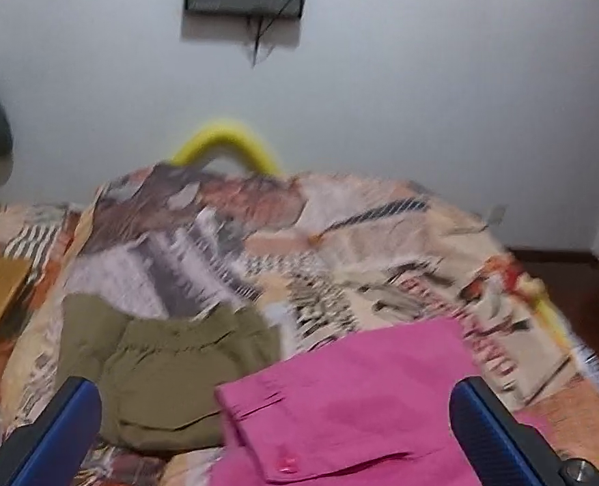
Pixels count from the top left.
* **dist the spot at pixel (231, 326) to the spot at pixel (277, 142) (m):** 1.2
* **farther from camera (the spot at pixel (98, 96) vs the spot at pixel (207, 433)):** spot at pixel (98, 96)
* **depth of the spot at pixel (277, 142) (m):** 1.6
